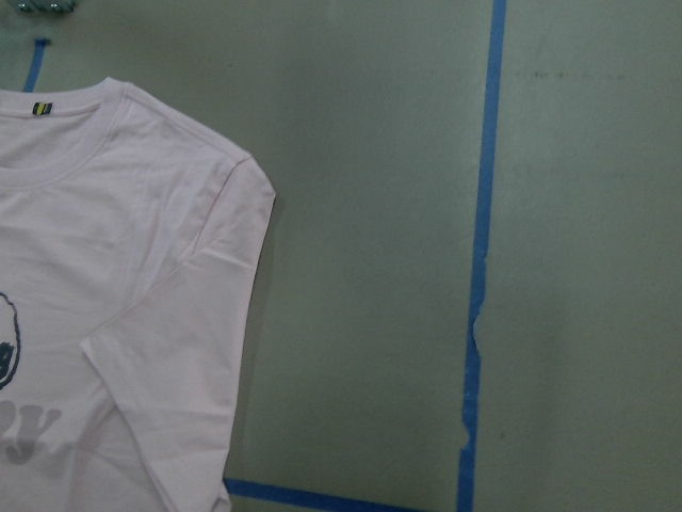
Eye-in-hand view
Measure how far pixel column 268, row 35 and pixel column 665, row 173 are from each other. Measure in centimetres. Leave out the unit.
32.6
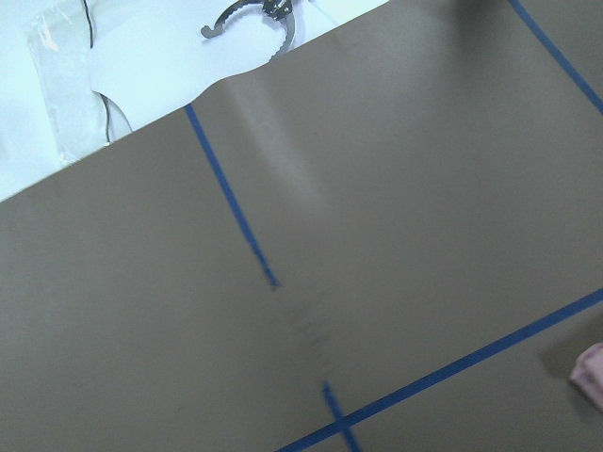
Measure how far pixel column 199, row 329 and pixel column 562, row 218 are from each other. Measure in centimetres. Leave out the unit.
38.3
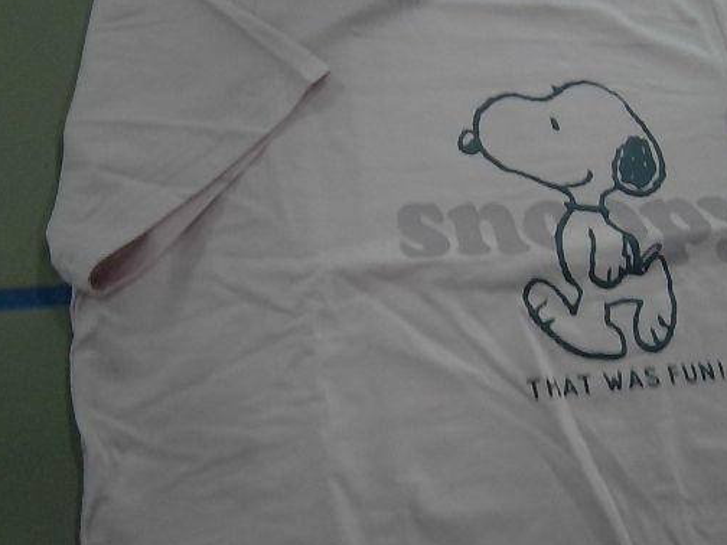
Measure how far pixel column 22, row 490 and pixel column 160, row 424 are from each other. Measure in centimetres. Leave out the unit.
5.6
